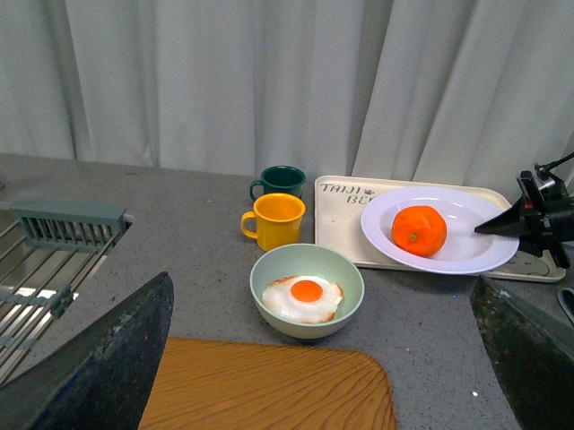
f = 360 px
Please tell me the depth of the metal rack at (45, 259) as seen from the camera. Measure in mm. ~601 millimetres
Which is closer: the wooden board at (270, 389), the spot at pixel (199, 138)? the wooden board at (270, 389)
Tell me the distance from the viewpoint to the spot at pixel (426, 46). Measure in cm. ~59.2 centimetres
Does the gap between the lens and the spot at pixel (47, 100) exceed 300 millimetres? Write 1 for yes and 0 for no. 1
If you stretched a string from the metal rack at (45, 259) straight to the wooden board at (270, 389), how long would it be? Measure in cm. ~47.6 centimetres
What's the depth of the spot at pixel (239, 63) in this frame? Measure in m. ~0.630 metres
